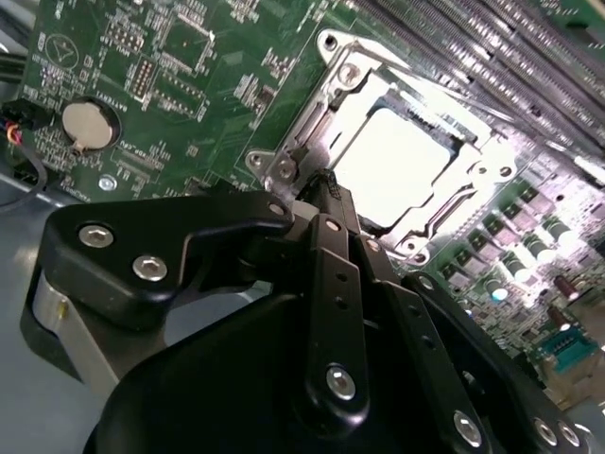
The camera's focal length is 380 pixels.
**The motherboard socket at (397, 161) — depth?**
0.155 metres

**Pixel (319, 328) — depth?**
0.074 metres

**Pixel (273, 19) — depth?**
0.137 metres

